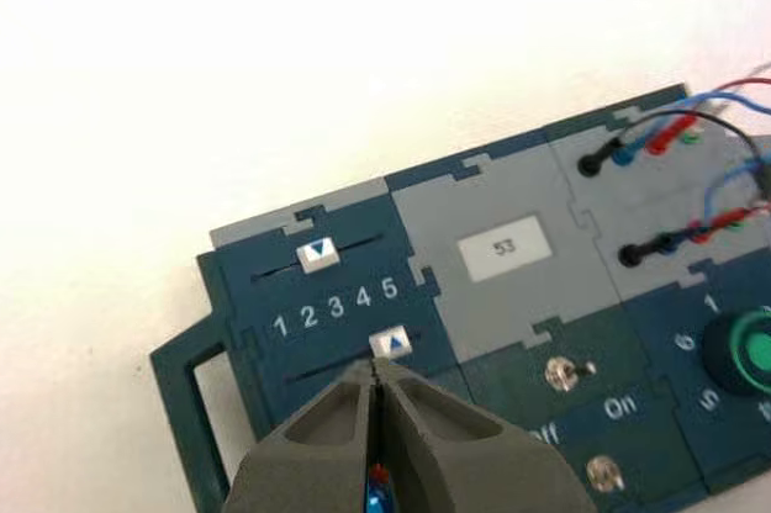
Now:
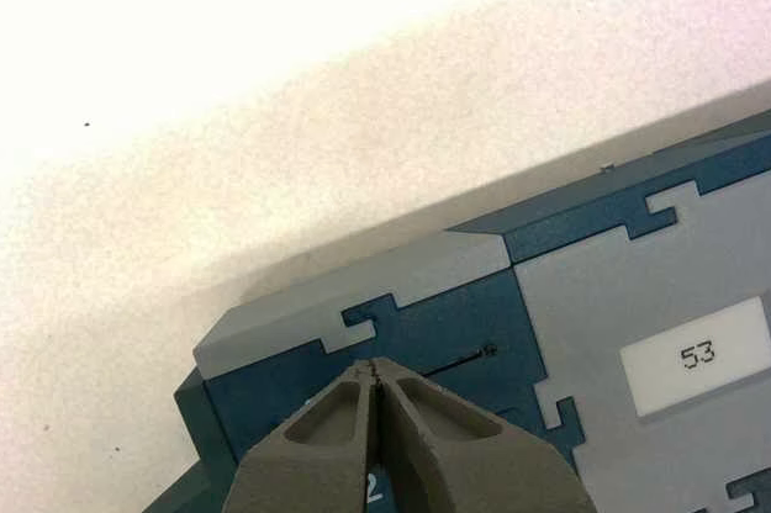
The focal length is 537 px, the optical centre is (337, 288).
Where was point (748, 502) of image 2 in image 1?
[547, 337]
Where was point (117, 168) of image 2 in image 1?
[159, 182]
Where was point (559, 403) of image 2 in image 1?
[423, 270]
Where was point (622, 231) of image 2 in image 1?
[450, 176]
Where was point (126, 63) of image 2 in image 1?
[171, 123]
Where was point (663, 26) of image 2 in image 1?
[498, 112]
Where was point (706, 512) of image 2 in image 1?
[521, 343]
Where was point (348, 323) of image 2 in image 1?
[298, 219]
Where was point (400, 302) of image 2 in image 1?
[327, 209]
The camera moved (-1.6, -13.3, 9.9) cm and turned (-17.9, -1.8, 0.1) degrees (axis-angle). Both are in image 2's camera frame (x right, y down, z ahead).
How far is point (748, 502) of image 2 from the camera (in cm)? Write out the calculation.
Match in image 1: (547, 337)
Lens distortion: small
Without the rotation = (547, 337) rotated by (17.9, 1.8, -0.1) degrees = (571, 166)
Shift in y = 166 - 502 = -336 px
Pixels from centre = 166 - 288 = -122 px
Depth = (focal length · move down - pixels from centre · move ahead) / shift = (537 · (-13.3) - (-122) · 9.9) / (-336) = (-7142.1 - (-1207.8)) / (-336) = -5934.3 / (-336) = 17.7 cm
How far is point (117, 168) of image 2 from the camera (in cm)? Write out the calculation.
Match in image 1: (159, 182)
Lens distortion: small
Without the rotation = (159, 182) rotated by (17.9, 1.8, -0.1) degrees = (157, -8)
Shift in y = -8 - 168 = -176 px
Pixels from centre = -8 - 288 = -296 px
Depth = (focal length · move down - pixels from centre · move ahead) / shift = (537 · (-13.3) - (-296) · 9.9) / (-176) = (-7142.1 - (-2930.4)) / (-176) = -4211.7 / (-176) = 23.9 cm
